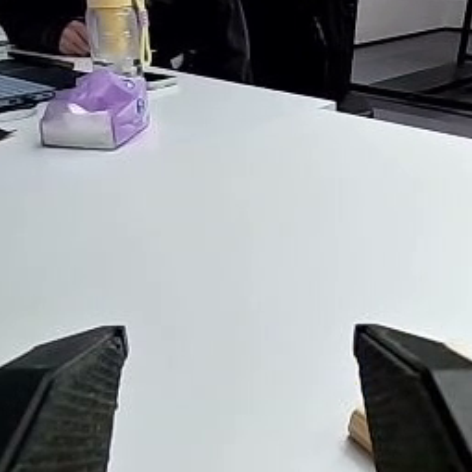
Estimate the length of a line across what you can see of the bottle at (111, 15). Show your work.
Actual size: about 8.2 cm
Edges: (88, 18), (145, 12)
Apparent size = sqrt((145 - 88)^2 + (18 - 12)^2) = 57 px
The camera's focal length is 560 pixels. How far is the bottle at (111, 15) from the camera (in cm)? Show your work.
Depth = focal length * actual size / apparent size = 560 * 8.2 / 57 = 80.6 cm
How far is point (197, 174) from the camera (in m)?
0.57
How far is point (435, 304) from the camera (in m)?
0.37
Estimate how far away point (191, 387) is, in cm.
30.1
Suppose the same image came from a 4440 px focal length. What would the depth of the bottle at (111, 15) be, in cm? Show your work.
Depth = focal length * actual size / apparent size = 4440 * 8.2 / 57 = 638.7 cm
